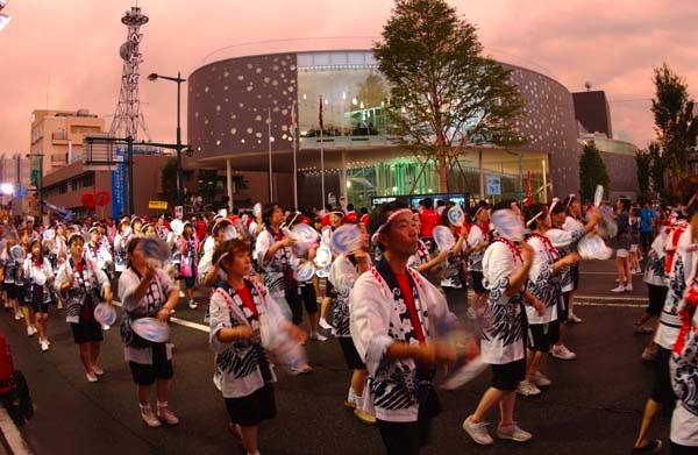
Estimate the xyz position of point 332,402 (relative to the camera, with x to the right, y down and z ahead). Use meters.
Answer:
(-0.17, 1.79, 5.85)

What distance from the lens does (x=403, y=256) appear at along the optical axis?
3.01 meters

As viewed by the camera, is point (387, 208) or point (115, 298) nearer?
point (387, 208)

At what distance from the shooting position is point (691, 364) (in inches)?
106

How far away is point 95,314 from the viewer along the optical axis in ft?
18.7

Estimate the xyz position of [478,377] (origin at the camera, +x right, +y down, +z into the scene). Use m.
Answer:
(1.47, 1.70, 6.48)

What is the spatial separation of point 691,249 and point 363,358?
1834 millimetres

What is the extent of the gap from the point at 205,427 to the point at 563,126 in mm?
52808

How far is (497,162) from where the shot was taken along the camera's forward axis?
51.0m

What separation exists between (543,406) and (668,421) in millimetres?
1031

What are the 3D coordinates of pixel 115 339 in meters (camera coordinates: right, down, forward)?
(-3.91, 1.87, 9.57)

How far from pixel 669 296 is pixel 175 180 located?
181ft

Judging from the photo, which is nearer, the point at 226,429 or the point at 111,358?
the point at 226,429

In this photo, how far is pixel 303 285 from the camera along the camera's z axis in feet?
26.8

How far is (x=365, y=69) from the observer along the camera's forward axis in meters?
41.6

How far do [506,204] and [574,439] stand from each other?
2114mm

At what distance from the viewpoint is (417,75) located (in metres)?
26.6

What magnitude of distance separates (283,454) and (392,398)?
210 centimetres

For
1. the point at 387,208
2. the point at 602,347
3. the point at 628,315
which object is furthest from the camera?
the point at 628,315

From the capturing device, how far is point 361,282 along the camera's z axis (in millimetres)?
2877

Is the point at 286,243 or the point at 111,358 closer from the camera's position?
the point at 286,243

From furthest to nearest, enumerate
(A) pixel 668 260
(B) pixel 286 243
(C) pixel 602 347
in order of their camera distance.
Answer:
(C) pixel 602 347, (B) pixel 286 243, (A) pixel 668 260

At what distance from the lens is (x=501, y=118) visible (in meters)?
27.3
